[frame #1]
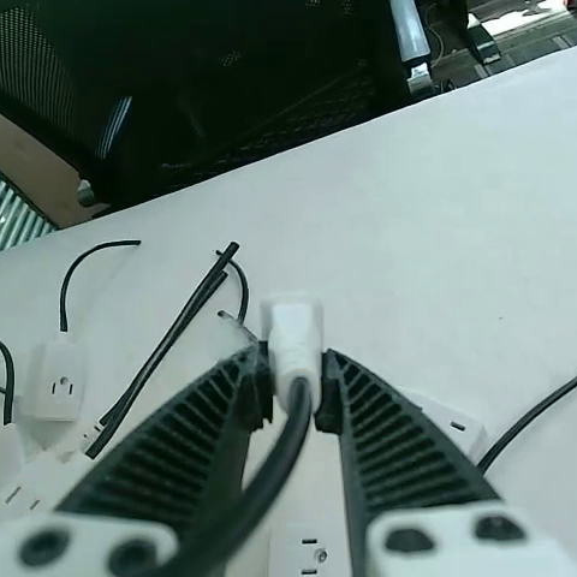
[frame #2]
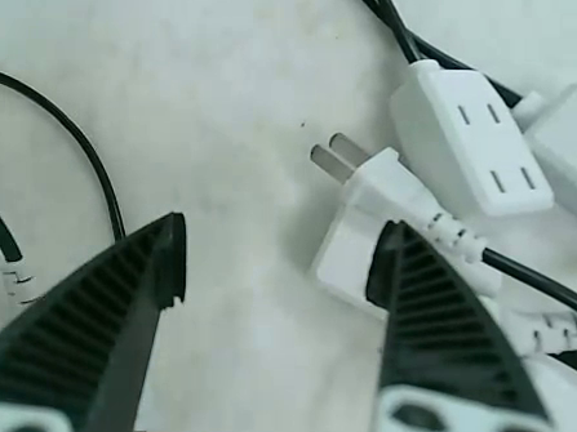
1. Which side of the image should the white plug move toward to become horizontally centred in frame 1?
right
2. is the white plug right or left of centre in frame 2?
right
